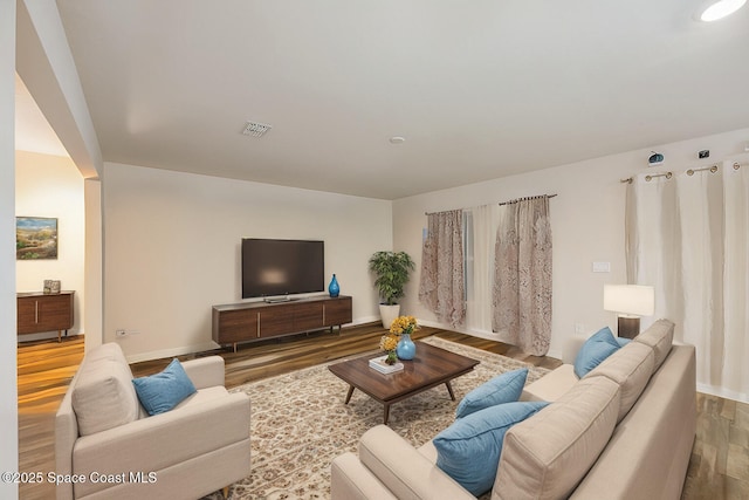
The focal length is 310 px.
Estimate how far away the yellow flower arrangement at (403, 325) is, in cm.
289.8
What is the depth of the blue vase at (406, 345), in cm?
292.6
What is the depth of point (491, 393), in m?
1.423
